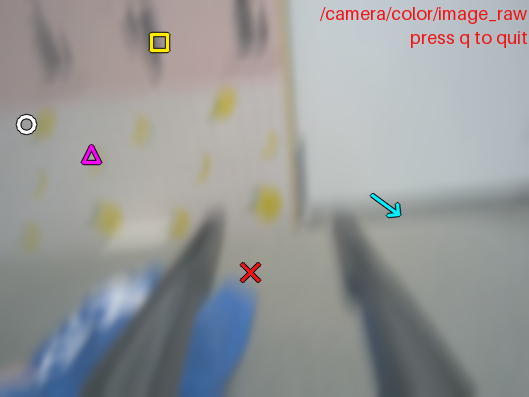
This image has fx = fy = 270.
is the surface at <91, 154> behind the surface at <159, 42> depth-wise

yes

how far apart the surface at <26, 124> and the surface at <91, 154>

approximately 203 millimeters

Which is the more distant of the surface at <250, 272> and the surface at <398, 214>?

the surface at <398, 214>

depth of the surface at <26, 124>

approximately 789 millimeters

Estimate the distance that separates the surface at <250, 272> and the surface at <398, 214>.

approximately 901 millimeters

